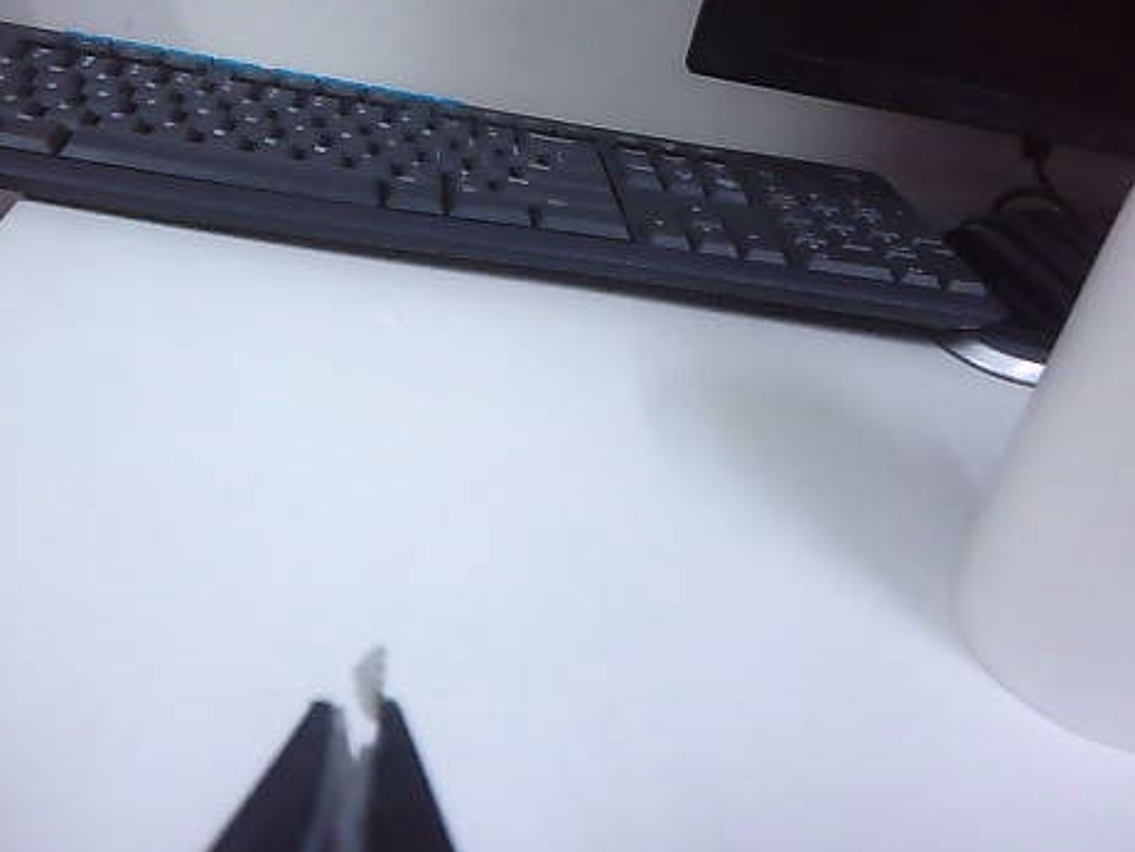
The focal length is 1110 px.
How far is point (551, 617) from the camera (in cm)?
26.8
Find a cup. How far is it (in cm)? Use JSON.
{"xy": [1116, 465], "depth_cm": 24.9}
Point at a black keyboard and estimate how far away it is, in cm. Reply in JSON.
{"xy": [379, 155], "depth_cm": 42.8}
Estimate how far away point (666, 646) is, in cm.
26.8
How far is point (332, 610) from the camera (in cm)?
25.6
